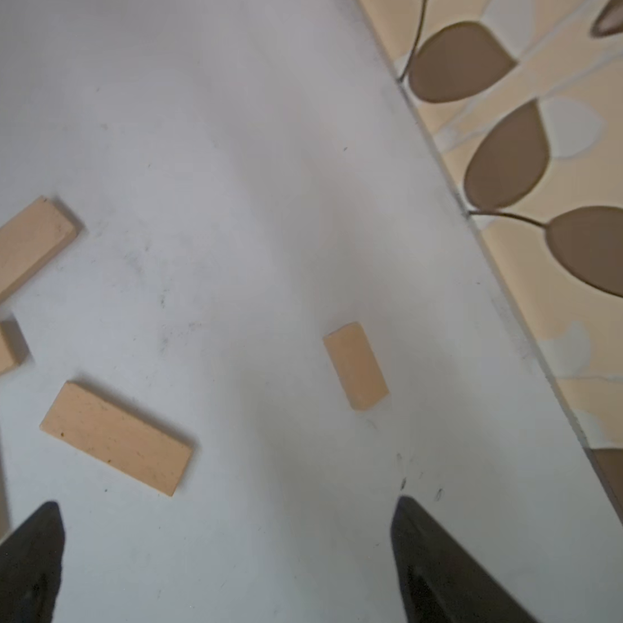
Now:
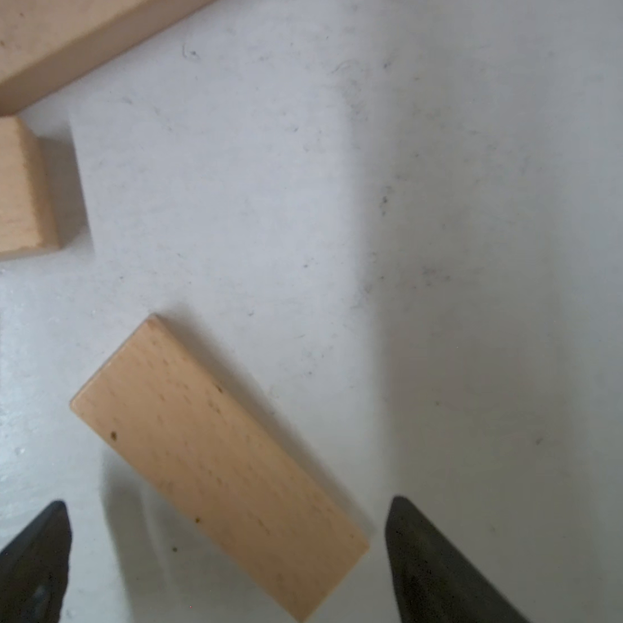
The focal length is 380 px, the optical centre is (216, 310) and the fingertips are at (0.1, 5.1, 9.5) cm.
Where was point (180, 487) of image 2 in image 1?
[97, 448]
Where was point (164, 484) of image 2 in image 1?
[89, 449]
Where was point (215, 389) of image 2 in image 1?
[103, 401]
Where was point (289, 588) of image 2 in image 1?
[160, 480]
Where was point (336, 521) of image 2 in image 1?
[174, 442]
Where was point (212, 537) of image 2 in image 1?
[118, 467]
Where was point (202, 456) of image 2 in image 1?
[104, 432]
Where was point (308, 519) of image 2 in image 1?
[160, 445]
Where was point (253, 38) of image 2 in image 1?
[86, 255]
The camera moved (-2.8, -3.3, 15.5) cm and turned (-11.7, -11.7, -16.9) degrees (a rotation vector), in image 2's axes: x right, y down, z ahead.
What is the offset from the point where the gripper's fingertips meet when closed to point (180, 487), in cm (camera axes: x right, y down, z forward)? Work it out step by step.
In image 1: (97, 448)
Lens distortion: small
With the camera's turn undone = (97, 448) rotated by (11.7, 11.7, 16.9) degrees = (160, 336)
Parallax in y = 336 − 487 = -151 px
Pixels from centre = 336 − 310 = 26 px
Depth = (focal length × move down − pixels from centre × move ahead) / parallax = (380 × (-3.3) − 26 × 15.5) / (-151) = (-1254 − 403) / (-151) = -1657 / (-151) = 11.0 cm
Right of the camera ≈ -1.1 cm
Down from the camera ≈ 4.7 cm
From the fingertips = (right, down, depth) − fingertips = (-1.1, 4.7, 11.0) − (0.1, 5.1, 9.5) = (-1.2, -0.4, 1.5) cm
Between the fingers? maybe
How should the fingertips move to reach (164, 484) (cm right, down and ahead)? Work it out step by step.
In image 1: (89, 449)
Lens distortion: small
With the camera's turn undone = (89, 449) rotated by (11.7, 11.7, 16.9) degrees = (153, 335)
Parallax in y = 335 − 484 = -149 px
Pixels from centre = 335 − 310 = 25 px
Depth = (focal length × move down − pixels from centre × move ahead) / parallax = (380 × (-3.3) − 25 × 15.5) / (-149) = (-1254 − 387.5) / (-149) = -1641.5 / (-149) = 11.0 cm
Right of the camera ≈ -1.5 cm
Down from the camera ≈ 4.7 cm
From the fingertips = (right, down, depth) − fingertips = (-1.5, 4.7, 11.0) − (0.1, 5.1, 9.5) = (-1.6, -0.4, 1.5) cm
Between the fingers? maybe
